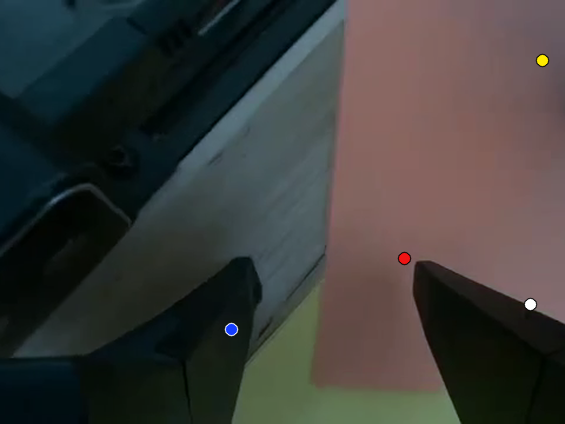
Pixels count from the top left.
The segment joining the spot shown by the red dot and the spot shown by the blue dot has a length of 7.5 centimeters.
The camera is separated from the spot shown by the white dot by 13.1 centimeters.
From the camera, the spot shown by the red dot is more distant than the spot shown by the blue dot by 5.2 centimeters.
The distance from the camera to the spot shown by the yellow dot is 15.0 centimeters.
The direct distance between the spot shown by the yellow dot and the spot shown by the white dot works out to 9.9 centimeters.
